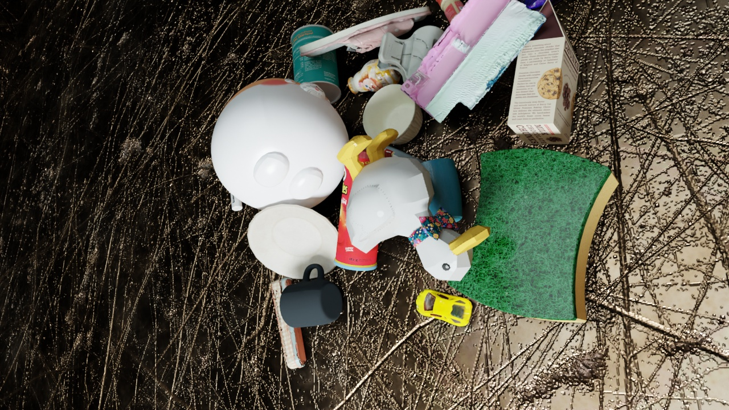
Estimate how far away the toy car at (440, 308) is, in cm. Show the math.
Edges: (416, 300), (472, 314)
Physical size across the view ≈ 9.8 cm
Size in the image = √((472 − 416)² + (314 − 300)²) = 58 px
Focal length ≈ 520 px
Distance = focal length × physical size ÷ size in the image = 520 × 9.8 ÷ 58 = 87.9 cm
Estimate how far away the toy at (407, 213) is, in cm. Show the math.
Edges: (339, 151), (462, 280)
Physical size across the view ≈ 28.2 cm
Size in the image = √((462 − 339)² + (280 − 151)²) = 178 px
Distance = focal length × physical size ÷ size in the image = 520 × 28.2 ÷ 178 = 82.4 cm
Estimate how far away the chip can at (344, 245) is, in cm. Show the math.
Edges: (365, 149), (355, 271)
Physical size across the view ≈ 22.3 cm
Size in the image = √((365 − 355)² + (271 − 149)²) = 122 px
Distance = focal length × physical size ÷ size in the image = 520 × 22.3 ÷ 122 = 95.0 cm
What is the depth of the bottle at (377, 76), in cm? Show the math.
Edges: (348, 87), (396, 70)
Physical size across the view ≈ 10.3 cm
Size in the image = √((396 − 348)² + (87 − 70)²) = 51 px
Distance = focal length × physical size ÷ size in the image = 520 × 10.3 ÷ 51 = 105.0 cm
